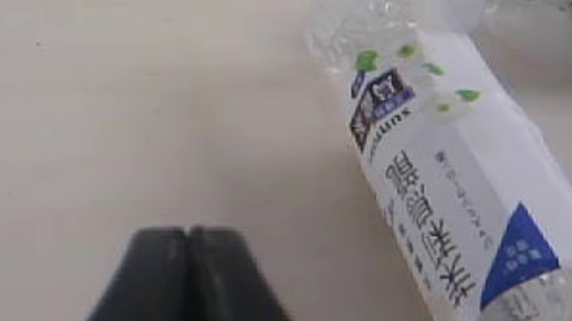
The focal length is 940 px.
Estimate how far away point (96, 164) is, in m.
0.40
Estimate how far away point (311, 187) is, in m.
0.39
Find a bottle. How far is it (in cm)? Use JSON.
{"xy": [524, 285], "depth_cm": 29.8}
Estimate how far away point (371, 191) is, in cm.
39.3
